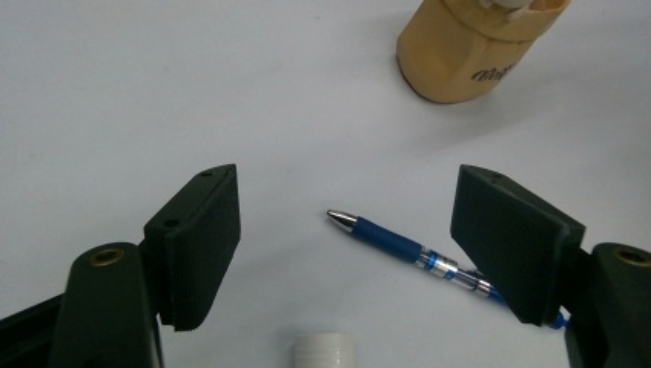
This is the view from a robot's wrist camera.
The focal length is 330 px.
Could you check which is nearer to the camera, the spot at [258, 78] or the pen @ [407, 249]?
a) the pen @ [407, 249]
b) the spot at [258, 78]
a)
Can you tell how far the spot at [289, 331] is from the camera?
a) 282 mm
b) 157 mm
b)
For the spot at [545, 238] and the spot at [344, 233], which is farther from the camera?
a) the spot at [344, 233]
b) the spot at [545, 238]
a)
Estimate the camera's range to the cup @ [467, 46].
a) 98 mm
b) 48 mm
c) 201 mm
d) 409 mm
c)
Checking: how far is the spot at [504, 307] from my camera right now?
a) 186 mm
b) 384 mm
a)
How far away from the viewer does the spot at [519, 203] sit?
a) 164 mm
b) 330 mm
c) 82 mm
c)
